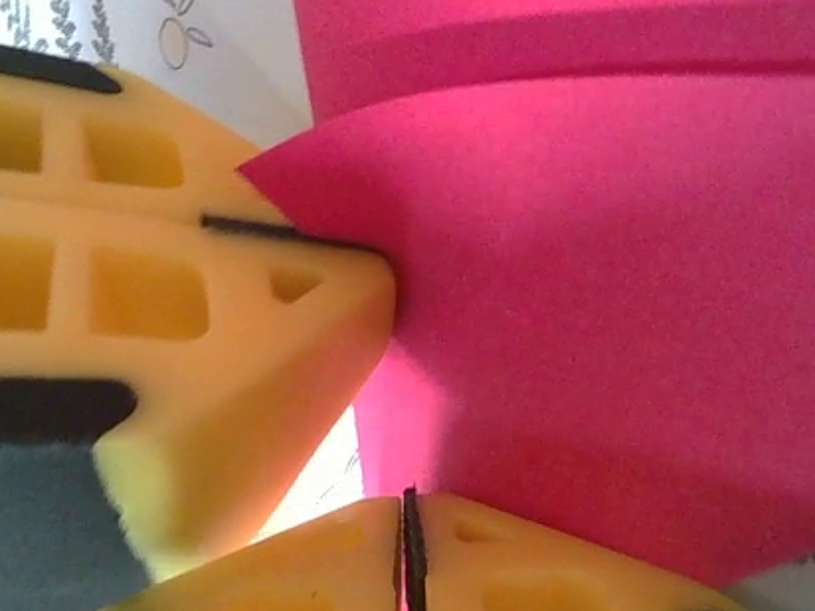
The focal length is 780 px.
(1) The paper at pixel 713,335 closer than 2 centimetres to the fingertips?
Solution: No
